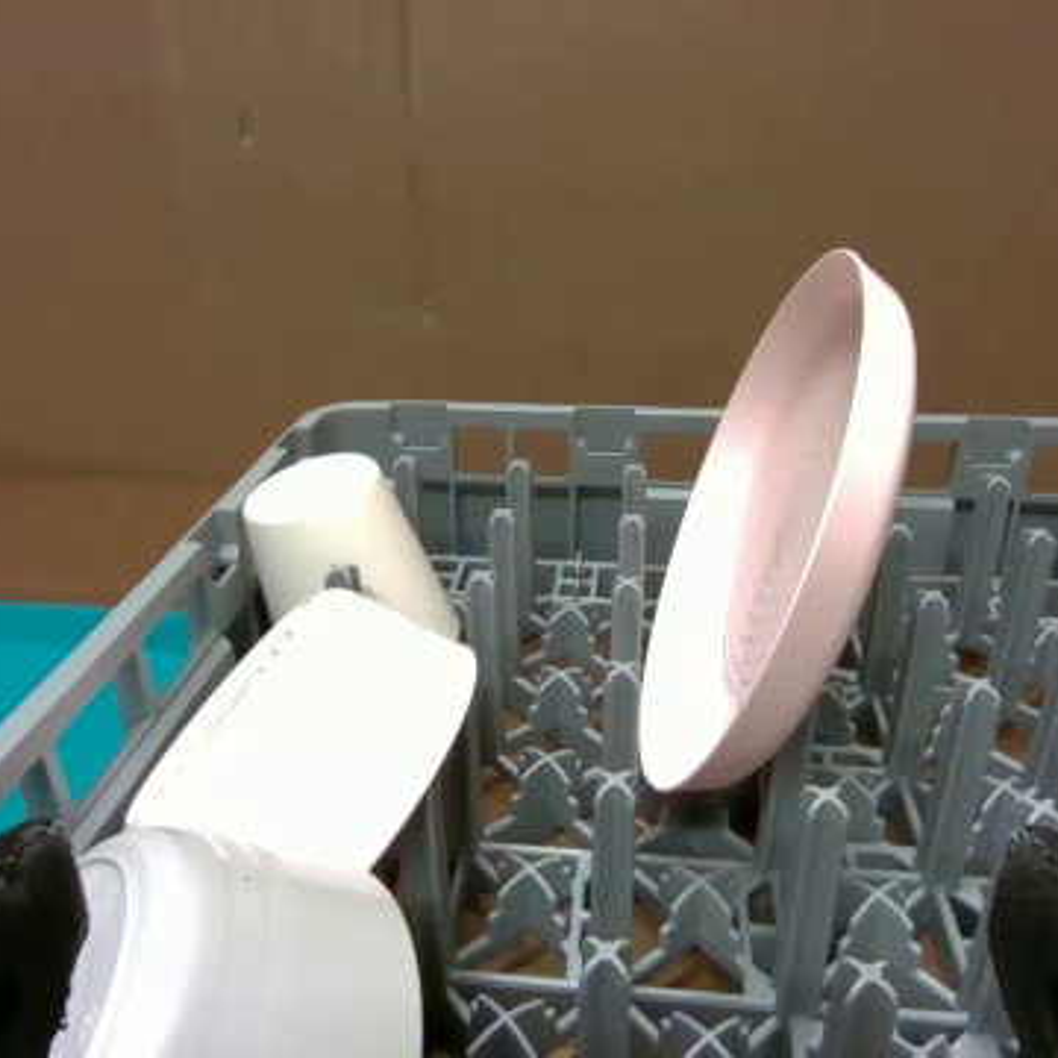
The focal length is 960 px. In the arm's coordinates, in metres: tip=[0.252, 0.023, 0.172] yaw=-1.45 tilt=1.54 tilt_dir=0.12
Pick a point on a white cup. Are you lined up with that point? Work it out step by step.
White cup: at (321, 512)
Spot straight below the gripper: below the image
Gap right in the image ≈ -0.083 m
Gap up in the image ≈ 0.260 m
Image right, in the arm's axes = (cos(yaw), sin(yaw)) = (cos(-1.45), sin(-1.45)) = (0.121, -0.993)
Image up, in the arm's axes = (-sin(yaw), cos(yaw)) = (0.993, 0.121)
Move = gap right * image right + gap up * image up = -0.083 * (0.121, -0.993) + 0.260 * (0.993, 0.121) = (0.248, 0.114) m
Goal = tip + move = (0.252, 0.023) + (0.248, 0.114) = (0.500, 0.137) m
Distance to move = sqrt(0.248^2 + 0.114^2) = 0.273 m
Lined up (within 0.02 m)? 0.273 >= 0.02, so no
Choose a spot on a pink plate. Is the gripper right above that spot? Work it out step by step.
Pink plate: at (780, 545)
Spot straight below the gripper: below the image
Gap right in the image ≈ 0.087 m
Gap up in the image ≈ 0.238 m
Image right, in the arm's axes = (cos(yaw), sin(yaw)) = (cos(-1.45), sin(-1.45)) = (0.121, -0.993)
Image up, in the arm's axes = (-sin(yaw), cos(yaw)) = (0.993, 0.121)
Move = gap right * image right + gap up * image up = 0.087 * (0.121, -0.993) + 0.238 * (0.993, 0.121) = (0.247, -0.058) m
Goal = tip + move = (0.252, 0.023) + (0.247, -0.058) = (0.499, -0.035) m
Distance to move = sqrt(0.247^2 + (-0.058)^2) = 0.254 m
Lined up (within 0.02 m)? 0.254 >= 0.02, so no
